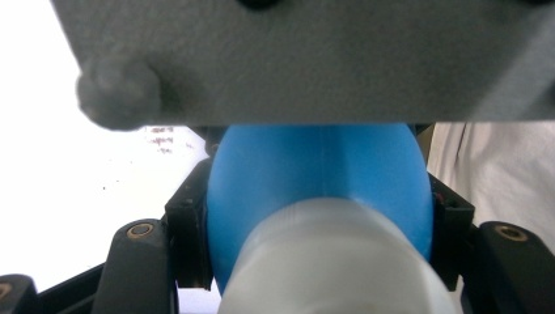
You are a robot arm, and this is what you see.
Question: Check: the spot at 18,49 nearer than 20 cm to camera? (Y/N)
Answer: N.

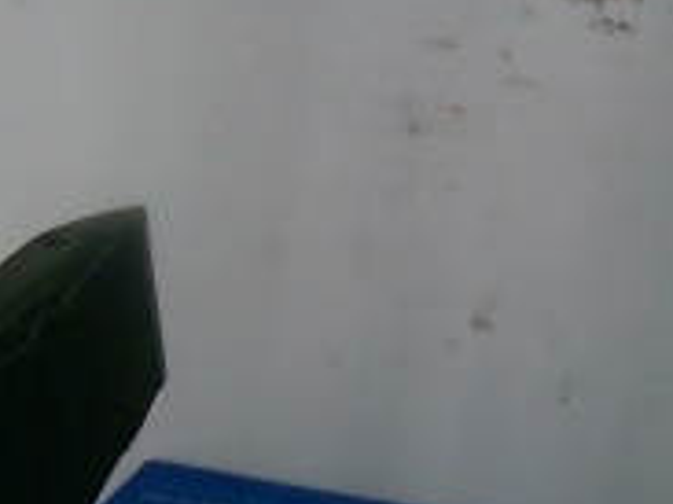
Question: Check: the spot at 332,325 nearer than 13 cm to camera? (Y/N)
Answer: N.

